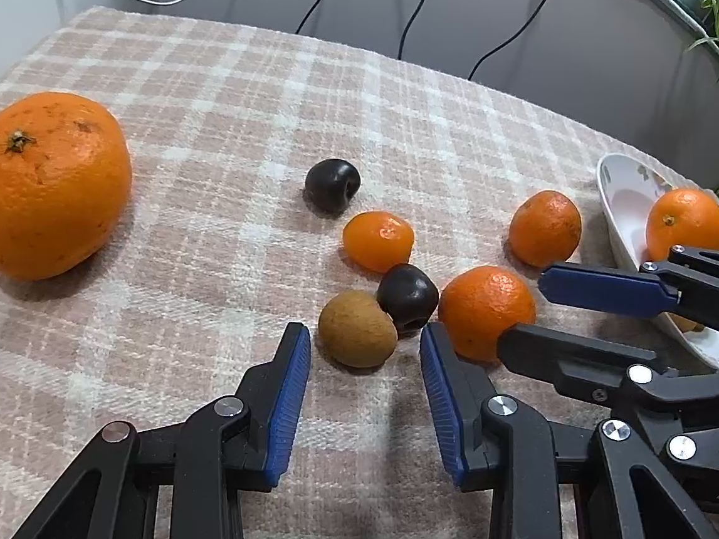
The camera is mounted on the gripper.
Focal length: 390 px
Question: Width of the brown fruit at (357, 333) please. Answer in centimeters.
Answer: The brown fruit at (357, 333) is approximately 2.3 centimeters in width.

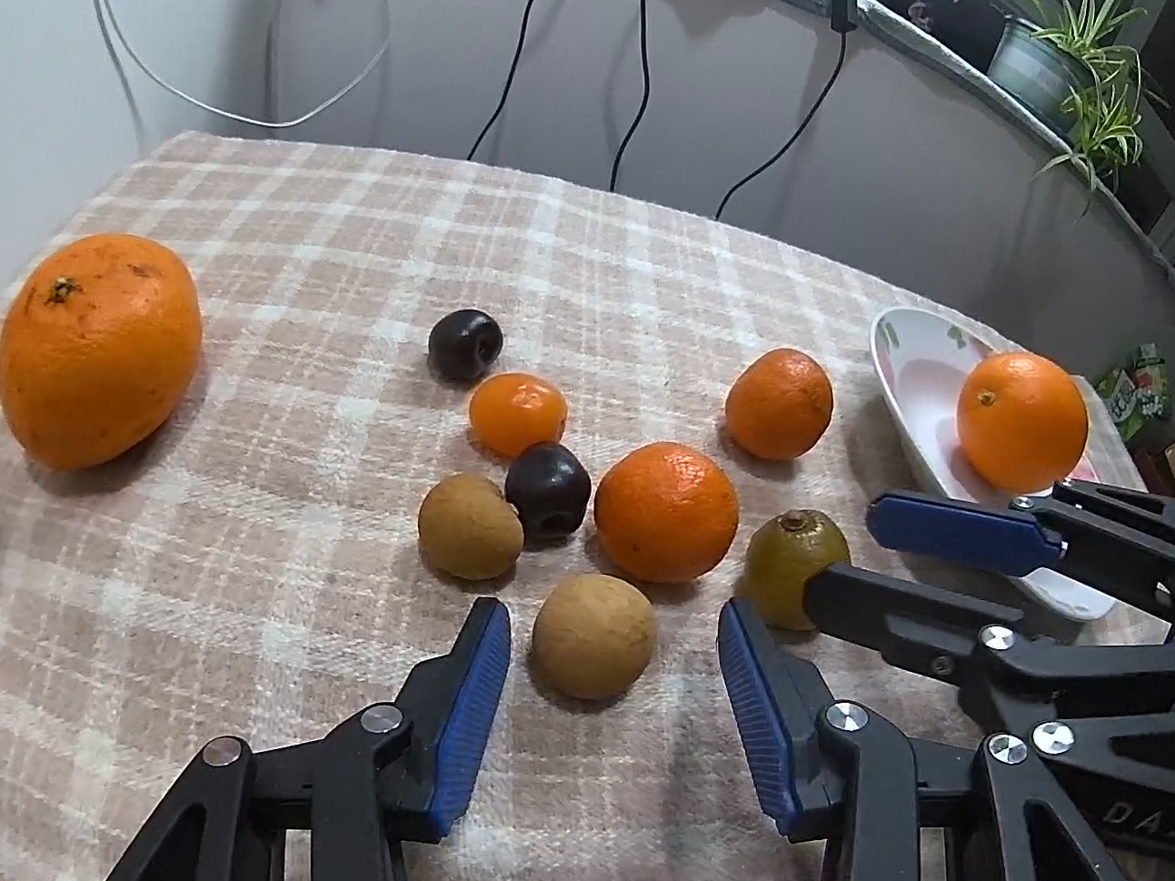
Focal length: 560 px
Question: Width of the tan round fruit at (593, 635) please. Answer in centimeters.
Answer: The tan round fruit at (593, 635) is approximately 2.6 centimeters in width.

